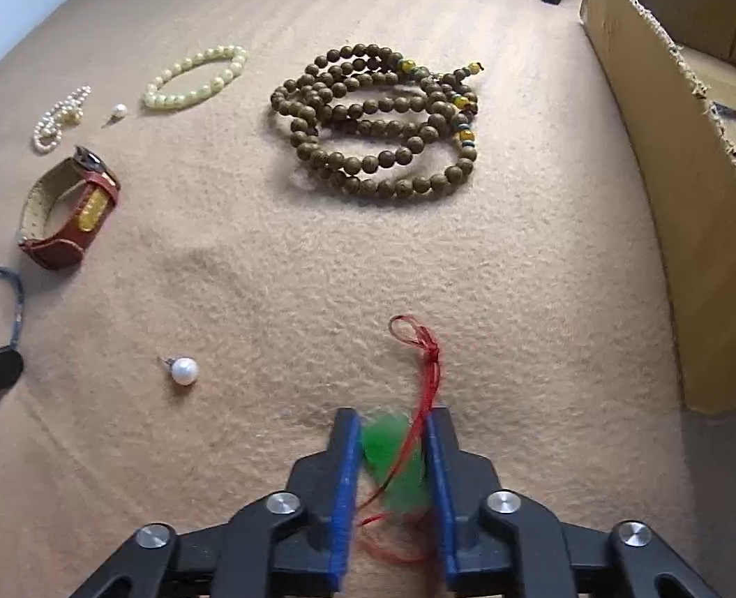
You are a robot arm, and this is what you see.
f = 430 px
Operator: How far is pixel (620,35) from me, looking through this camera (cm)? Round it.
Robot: Somewhere near 14 cm.
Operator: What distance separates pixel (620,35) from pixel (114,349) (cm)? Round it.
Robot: That's roughly 25 cm.
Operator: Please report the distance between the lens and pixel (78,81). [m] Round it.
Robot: Depth: 0.24 m.
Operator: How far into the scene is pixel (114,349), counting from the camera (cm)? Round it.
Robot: Its depth is about 14 cm.
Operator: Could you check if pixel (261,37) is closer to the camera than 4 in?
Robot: no
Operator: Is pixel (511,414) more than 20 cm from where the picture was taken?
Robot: no
